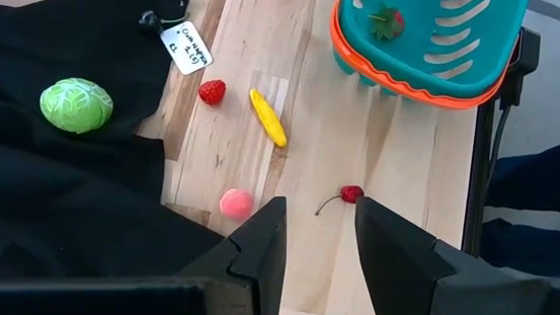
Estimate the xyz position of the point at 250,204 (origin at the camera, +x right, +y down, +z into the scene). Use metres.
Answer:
(-0.028, 0.045, 0.317)

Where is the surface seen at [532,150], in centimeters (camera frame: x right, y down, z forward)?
(109.0, -3.0, 135.1)

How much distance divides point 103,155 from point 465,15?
0.415 m

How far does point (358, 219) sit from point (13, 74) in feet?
1.142

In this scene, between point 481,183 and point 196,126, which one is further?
point 481,183

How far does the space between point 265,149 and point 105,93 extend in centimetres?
15.7

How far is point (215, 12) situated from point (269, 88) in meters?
0.102

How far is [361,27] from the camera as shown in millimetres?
373

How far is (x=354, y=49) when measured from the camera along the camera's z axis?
27.7cm

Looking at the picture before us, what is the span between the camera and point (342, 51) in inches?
11.00

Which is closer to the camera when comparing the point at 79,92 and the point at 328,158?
the point at 79,92

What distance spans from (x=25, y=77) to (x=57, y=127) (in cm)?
5.8

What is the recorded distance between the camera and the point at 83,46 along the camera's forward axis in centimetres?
32.1

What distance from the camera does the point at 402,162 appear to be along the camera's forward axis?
14.14 inches

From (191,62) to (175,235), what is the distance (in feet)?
0.570

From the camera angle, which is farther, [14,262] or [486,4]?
[486,4]

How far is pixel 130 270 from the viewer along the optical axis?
0.294 metres

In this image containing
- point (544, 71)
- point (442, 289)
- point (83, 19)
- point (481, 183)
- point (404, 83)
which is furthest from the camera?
point (544, 71)

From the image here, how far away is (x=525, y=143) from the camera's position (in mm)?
1351

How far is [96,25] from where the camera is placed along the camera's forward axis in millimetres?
325

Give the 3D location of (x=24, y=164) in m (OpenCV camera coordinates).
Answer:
(-0.210, 0.006, 0.279)

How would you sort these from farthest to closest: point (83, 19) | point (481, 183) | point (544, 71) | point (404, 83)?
point (544, 71)
point (481, 183)
point (83, 19)
point (404, 83)

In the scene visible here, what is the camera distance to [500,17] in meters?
0.306
